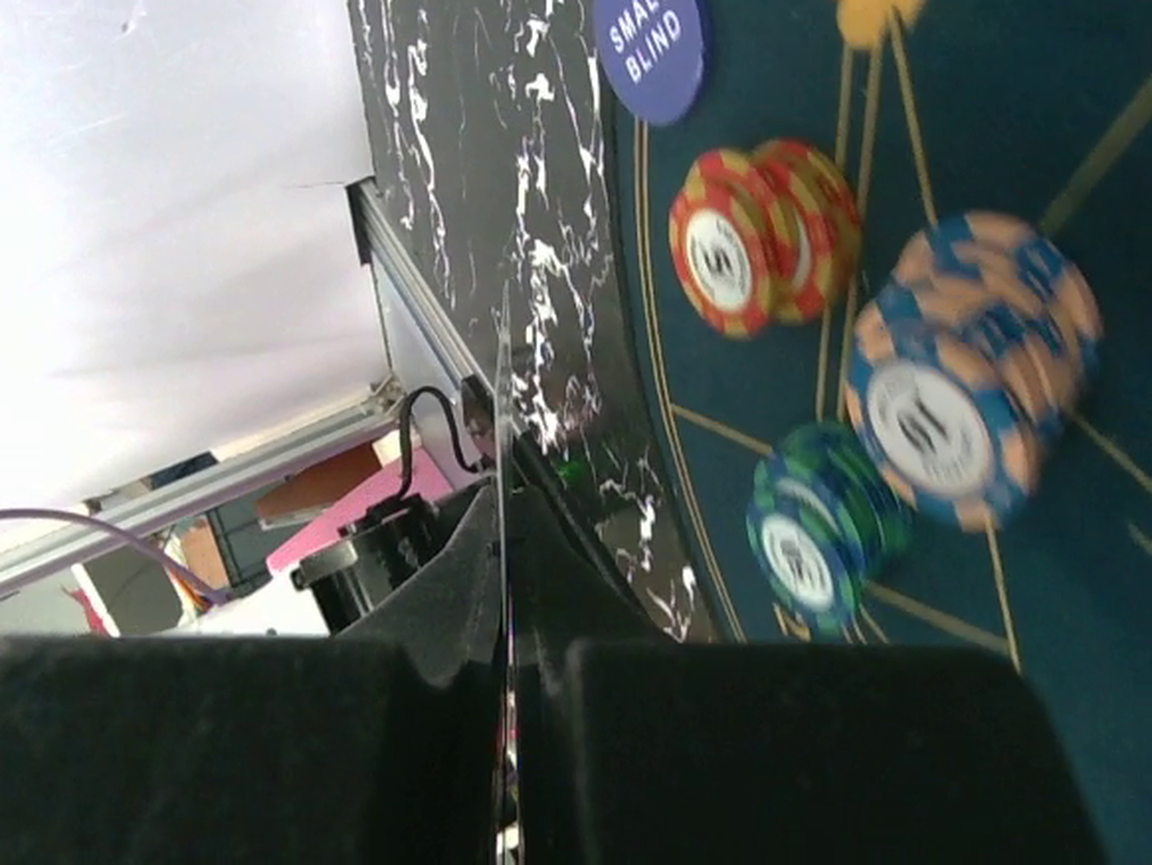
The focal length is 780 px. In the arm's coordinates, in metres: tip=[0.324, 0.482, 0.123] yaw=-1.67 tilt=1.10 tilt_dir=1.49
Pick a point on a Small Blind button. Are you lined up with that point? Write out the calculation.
Small Blind button: at (652, 30)
Going straight down, the gripper lands at: (885, 340)
Gap right in the picture ≈ -0.092 m
Gap up in the picture ≈ 0.034 m
Picture right, in the arm's axes = (cos(yaw), sin(yaw)) = (cos(-1.67), sin(-1.67)) = (-0.099, -0.995)
Picture up, in the arm's axes = (-sin(yaw), cos(yaw)) = (0.995, -0.099)
Move = gap right * picture right + gap up * picture up = -0.092 * (-0.099, -0.995) + 0.034 * (0.995, -0.099) = (0.043, 0.088) m
New position = tip + move = (0.324, 0.482) + (0.043, 0.088) = (0.367, 0.570) m
Length of the move = sqrt(0.043^2 + 0.088^2) = 0.098 m
Lined up (within 0.02 m)? 0.098 >= 0.02, so no
